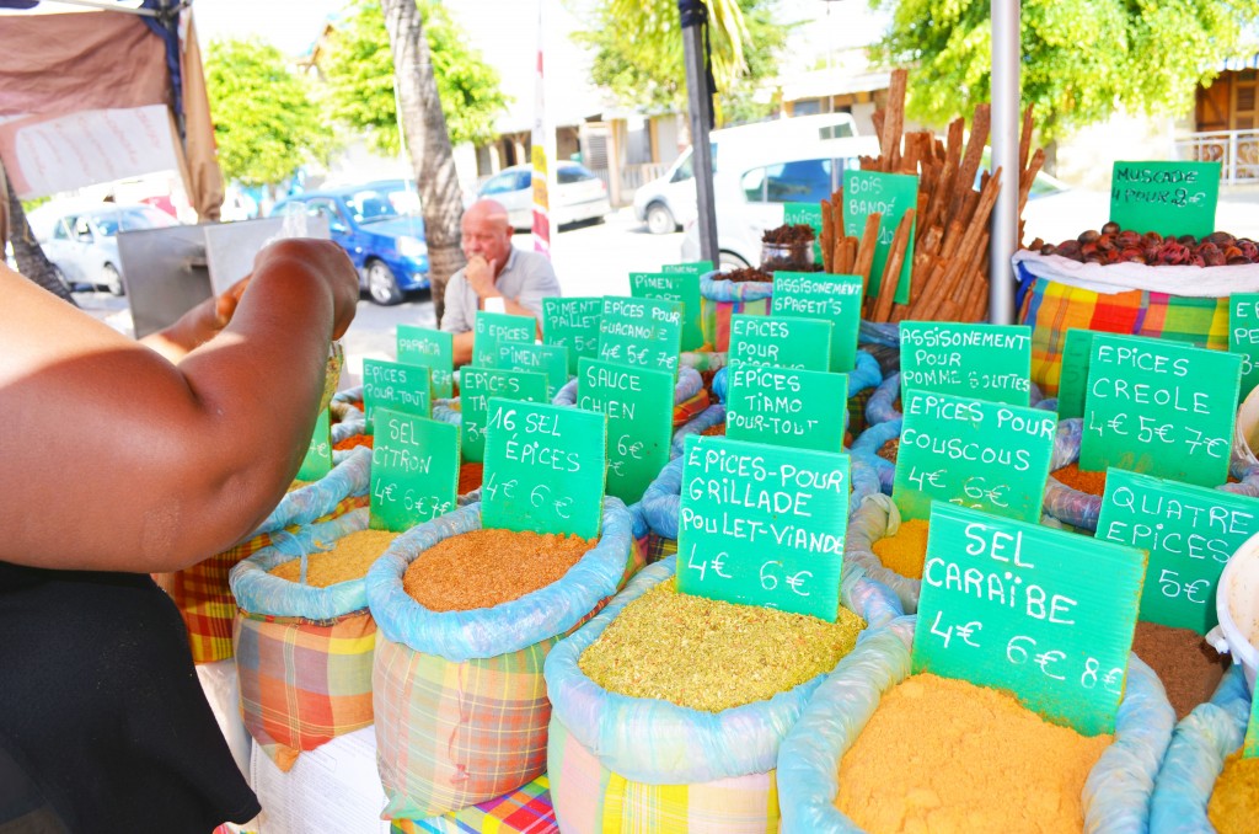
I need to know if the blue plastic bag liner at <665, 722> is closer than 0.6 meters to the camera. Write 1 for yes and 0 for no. 0
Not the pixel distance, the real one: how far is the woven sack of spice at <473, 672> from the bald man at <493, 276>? Close to 2.65 meters.
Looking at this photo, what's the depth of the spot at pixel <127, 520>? I'd estimate 1.01 meters.
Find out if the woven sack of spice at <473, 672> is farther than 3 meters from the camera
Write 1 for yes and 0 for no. 0
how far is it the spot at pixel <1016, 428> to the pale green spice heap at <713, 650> That's roughly 0.55 meters.
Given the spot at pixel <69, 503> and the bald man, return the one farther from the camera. The bald man lies farther out.
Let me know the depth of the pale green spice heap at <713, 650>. The depth is 1.53 meters.
